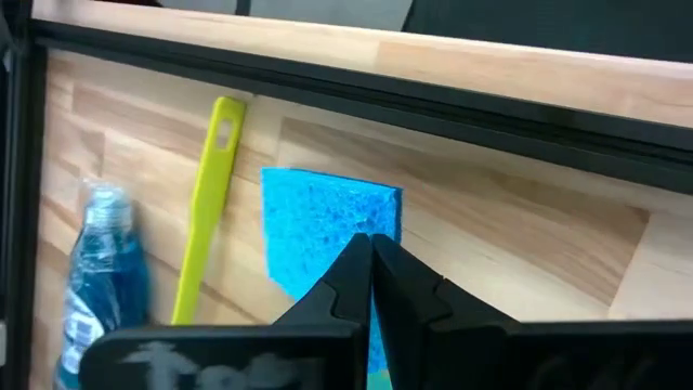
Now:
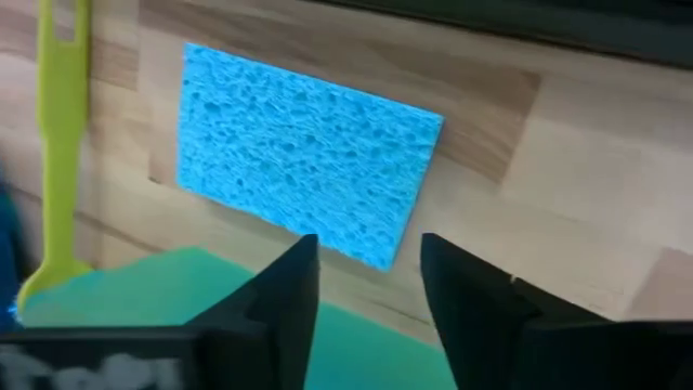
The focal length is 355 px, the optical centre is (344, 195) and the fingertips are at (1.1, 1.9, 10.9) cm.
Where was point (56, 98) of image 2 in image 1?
[207, 191]
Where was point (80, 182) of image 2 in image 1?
[209, 258]
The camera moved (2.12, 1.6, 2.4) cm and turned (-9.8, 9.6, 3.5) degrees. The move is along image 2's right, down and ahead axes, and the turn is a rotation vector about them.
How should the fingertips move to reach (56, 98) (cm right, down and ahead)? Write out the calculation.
Same point in image 1: (207, 191)
Lens distortion: small
Without the rotation = (207, 191) rotated by (9.8, -9.6, -3.5) degrees = (128, 138)
Disparity in x = 128 - 56 = 72 px
Pixels from centre = 128 - 344 = -216 px
Depth = (focal length * move right - pixels from centre * move ahead) / disparity = (355 * 2.12 - (-216) * 2.4) / 72 = (752.6 - (-518.4)) / 72 = 1271 / 72 = 17.7 cm
Right of the camera ~ -14.6 cm
Down from the camera ~ -4.9 cm
Offset = (right, down, depth) - fingertips = (-14.6, -4.9, 17.7) - (1.1, 1.9, 10.9) = (-15.7, -6.8, 6.8) cm
Between the fingers? no
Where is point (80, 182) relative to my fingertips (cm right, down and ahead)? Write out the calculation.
Same point in image 1: (209, 258)
Lens distortion: small
Without the rotation = (209, 258) rotated by (9.8, -9.6, -3.5) degrees = (141, 210)
Disparity in x = 141 - 80 = 61 px
Pixels from centre = 141 - 344 = -203 px
Depth = (focal length * move right - pixels from centre * move ahead) / disparity = (355 * 2.12 - (-203) * 2.4) / 61 = (752.6 - (-487.2)) / 61 = 1239.8 / 61 = 20.3 cm
Right of the camera ~ -15.3 cm
Down from the camera ~ -0.7 cm
Offset = (right, down, depth) - fingertips = (-15.3, -0.7, 20.3) - (1.1, 1.9, 10.9) = (-16.4, -2.6, 9.4) cm
Between the fingers? no
